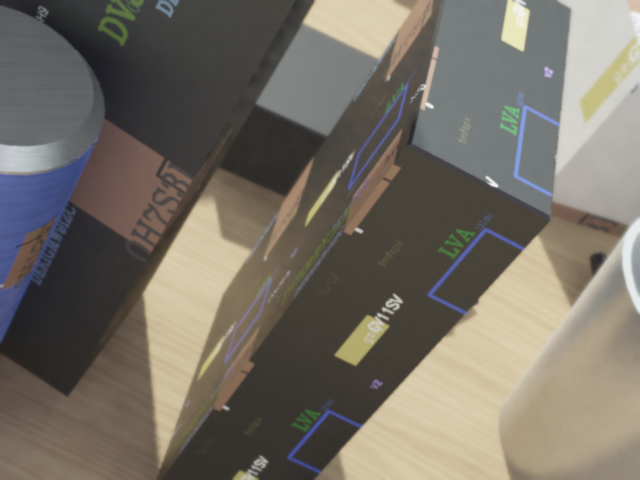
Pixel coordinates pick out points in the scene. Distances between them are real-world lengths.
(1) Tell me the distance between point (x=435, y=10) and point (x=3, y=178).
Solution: Roughly 11.9 centimetres in a straight line.
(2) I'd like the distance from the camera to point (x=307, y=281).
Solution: The depth is 31.7 centimetres.
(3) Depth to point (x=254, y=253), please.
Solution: Approximately 43.0 centimetres.
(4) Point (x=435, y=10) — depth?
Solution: 32.6 centimetres from the camera.
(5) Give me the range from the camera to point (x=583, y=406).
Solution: Somewhere near 42.9 centimetres.
